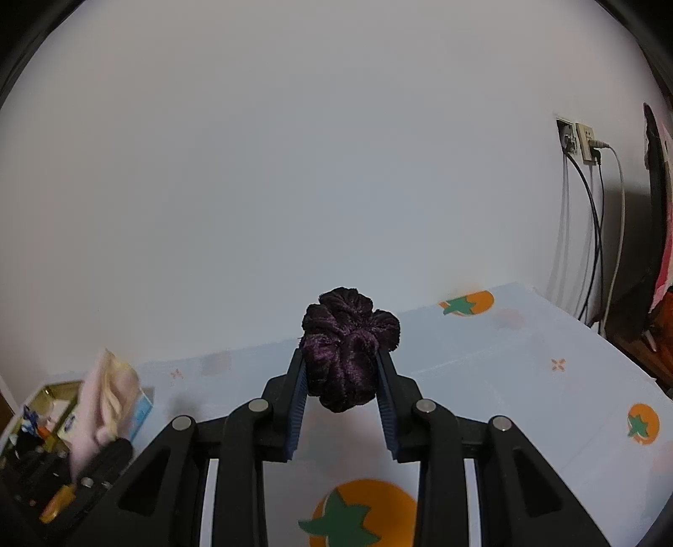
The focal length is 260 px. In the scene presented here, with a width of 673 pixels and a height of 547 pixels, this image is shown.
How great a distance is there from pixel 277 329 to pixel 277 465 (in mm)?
201

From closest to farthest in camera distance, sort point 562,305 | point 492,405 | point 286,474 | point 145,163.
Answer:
point 286,474
point 492,405
point 145,163
point 562,305

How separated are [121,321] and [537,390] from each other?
0.536 metres

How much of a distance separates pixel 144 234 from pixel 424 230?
373 mm

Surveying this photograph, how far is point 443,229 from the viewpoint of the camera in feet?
1.072

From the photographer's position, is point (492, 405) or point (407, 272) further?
point (407, 272)

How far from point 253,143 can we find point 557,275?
0.574 metres

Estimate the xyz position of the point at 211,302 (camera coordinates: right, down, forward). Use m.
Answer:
(-0.169, 0.018, 0.316)

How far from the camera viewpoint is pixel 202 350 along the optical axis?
338mm

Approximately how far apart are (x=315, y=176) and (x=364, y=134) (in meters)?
0.080

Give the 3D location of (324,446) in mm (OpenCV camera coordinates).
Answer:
(-12, 121, 175)

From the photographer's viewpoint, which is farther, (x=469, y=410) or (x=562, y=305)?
(x=562, y=305)

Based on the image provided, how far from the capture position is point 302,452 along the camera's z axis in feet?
0.561

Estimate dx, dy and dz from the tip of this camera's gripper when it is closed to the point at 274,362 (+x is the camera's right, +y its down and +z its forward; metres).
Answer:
(-0.078, 0.051, 0.168)

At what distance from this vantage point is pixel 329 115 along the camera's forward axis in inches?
10.06

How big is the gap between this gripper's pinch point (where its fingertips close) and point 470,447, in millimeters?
78

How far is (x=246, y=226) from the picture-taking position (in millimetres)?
289

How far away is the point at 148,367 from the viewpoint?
31.5 cm

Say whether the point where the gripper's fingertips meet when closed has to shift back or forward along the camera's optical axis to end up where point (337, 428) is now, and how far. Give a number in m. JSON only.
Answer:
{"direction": "forward", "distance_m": 0.061}

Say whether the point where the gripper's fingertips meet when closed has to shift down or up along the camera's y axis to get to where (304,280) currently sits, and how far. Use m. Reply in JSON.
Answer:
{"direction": "up", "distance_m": 0.047}

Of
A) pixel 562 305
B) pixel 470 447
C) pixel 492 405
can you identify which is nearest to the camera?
pixel 470 447

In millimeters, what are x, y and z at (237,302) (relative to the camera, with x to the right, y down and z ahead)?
(-132, 18, 322)

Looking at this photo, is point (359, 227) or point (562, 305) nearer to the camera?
point (359, 227)

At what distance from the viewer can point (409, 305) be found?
1.175 feet

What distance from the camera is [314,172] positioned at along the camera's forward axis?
0.915 feet

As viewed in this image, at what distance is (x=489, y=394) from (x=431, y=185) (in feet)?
0.833

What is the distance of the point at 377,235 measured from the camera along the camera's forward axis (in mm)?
318
